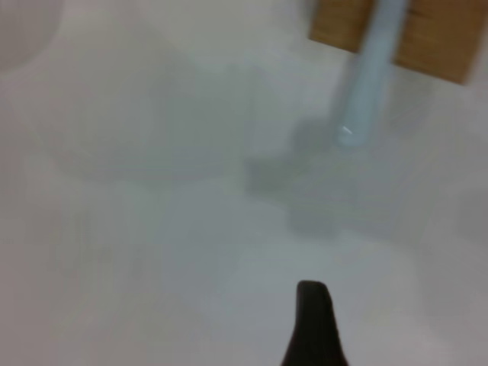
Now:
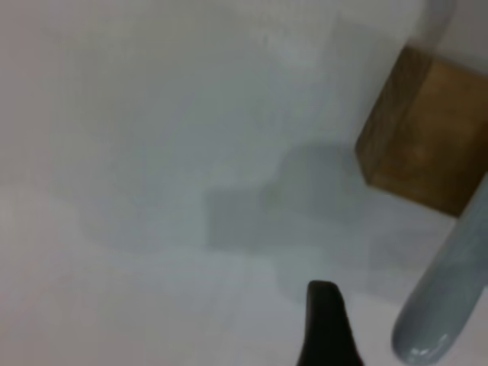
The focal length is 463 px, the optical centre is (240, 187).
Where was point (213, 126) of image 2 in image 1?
[212, 46]
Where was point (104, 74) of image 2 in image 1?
[135, 14]
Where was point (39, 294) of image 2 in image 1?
[89, 194]
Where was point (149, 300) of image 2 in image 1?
[172, 191]
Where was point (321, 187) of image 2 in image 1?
[292, 87]
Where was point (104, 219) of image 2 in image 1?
[136, 127]
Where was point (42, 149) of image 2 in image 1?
[91, 74]
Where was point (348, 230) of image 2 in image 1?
[315, 120]
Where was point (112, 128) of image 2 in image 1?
[141, 54]
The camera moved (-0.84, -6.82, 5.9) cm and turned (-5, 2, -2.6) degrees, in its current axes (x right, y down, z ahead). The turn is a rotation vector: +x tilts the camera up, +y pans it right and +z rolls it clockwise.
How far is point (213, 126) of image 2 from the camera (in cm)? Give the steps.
In image 1: (212, 46)
Lens distortion: small
With the camera's turn undone = (212, 46) rotated by (5, -2, 2.6) degrees = (202, -1)
Shift in y = -1 − 126 = -127 px
Pixels from centre = -1 − 187 = -188 px
Depth = (focal length × move down − pixels from centre × move ahead) ÷ shift = (463 × (-6.82) − (-188) × 5.9) ÷ (-127) = (-3157.66 − (-1109.2)) ÷ (-127) = -2048.46 ÷ (-127) = 16.1 cm
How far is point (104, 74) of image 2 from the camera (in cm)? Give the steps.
In image 1: (135, 14)
Lens distortion: small
With the camera's turn undone = (135, 14) rotated by (5, -2, 2.6) degrees = (123, -41)
Shift in y = -41 − 74 = -115 px
Pixels from centre = -41 − 187 = -228 px
Depth = (focal length × move down − pixels from centre × move ahead) ÷ shift = (463 × (-6.82) − (-228) × 5.9) ÷ (-115) = (-3157.66 − (-1345.2)) ÷ (-115) = -1812.46 ÷ (-115) = 15.8 cm
